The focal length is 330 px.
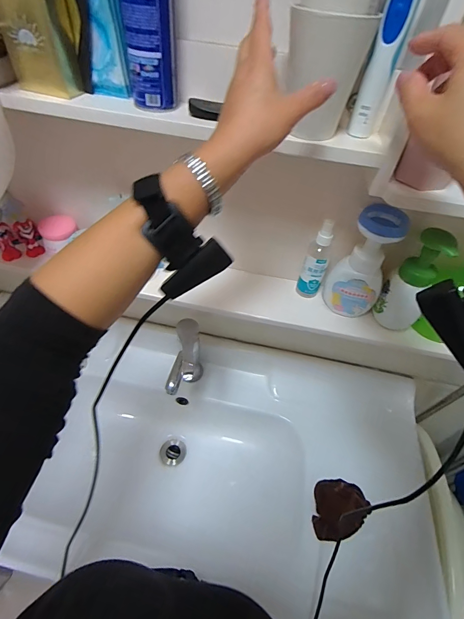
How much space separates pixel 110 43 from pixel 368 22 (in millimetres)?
263

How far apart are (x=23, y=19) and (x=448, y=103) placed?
0.41m

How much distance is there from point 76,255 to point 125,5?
260 mm

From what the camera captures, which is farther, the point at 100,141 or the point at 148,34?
the point at 100,141

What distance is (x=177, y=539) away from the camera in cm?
68.5

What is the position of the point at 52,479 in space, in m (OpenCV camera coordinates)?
(-0.353, 0.334, 0.644)

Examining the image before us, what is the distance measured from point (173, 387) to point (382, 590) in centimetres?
48.4

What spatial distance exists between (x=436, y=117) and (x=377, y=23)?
14.7cm

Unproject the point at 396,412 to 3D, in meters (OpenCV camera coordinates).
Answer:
(0.352, 0.220, 0.702)

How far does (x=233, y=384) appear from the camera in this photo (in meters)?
0.79

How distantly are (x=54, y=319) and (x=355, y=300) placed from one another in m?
0.42

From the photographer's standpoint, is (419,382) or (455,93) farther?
(419,382)

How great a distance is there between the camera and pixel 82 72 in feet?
1.26

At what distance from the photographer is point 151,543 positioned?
68.5cm

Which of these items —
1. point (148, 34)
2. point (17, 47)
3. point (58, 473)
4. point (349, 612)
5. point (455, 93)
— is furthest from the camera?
point (58, 473)

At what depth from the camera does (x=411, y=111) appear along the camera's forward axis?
8.94 inches

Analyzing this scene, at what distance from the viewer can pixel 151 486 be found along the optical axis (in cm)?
76.0

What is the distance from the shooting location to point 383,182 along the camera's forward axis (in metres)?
0.36

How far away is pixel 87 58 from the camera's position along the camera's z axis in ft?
1.23

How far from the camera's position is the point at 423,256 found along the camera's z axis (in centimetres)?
45.8

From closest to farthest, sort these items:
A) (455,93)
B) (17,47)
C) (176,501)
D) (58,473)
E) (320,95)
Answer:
(455,93), (320,95), (17,47), (58,473), (176,501)

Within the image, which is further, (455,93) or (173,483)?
(173,483)

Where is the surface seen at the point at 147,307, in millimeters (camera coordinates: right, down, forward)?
(-184, -5, 717)
